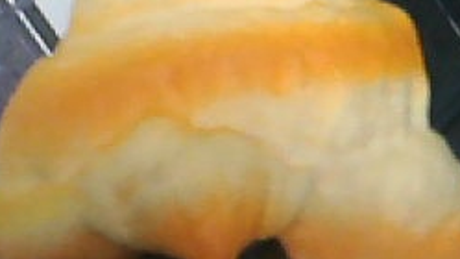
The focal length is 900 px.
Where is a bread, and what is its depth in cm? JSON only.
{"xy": [235, 108], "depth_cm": 11.4}
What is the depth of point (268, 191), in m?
0.110
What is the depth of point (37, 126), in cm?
12.3
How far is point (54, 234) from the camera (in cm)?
11.3
